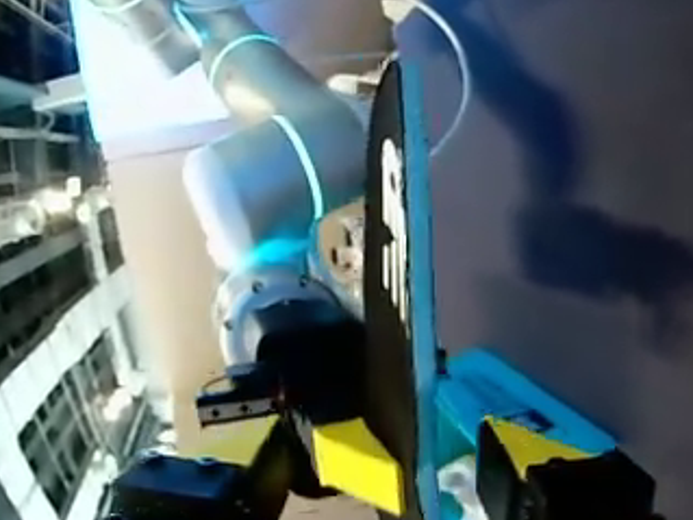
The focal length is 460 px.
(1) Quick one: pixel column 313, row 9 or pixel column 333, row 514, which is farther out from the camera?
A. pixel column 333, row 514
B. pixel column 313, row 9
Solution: A
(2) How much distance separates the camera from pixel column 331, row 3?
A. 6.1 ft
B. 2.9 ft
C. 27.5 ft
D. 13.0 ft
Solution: A
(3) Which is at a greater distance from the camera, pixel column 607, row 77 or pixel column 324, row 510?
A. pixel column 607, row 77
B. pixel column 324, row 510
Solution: B
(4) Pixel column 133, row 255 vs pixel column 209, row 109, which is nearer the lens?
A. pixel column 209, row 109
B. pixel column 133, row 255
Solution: A
